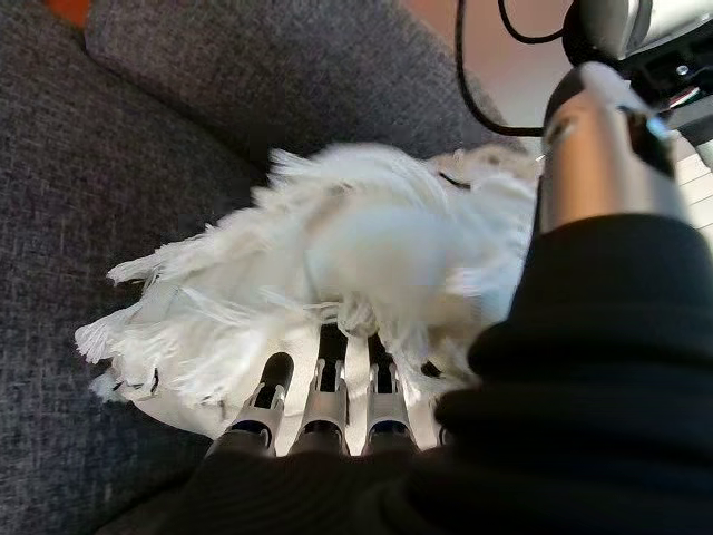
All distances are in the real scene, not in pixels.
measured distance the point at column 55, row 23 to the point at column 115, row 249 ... 23.5 cm
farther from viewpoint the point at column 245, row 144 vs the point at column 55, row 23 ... The point at column 245, row 144
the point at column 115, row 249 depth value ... 26.7 cm
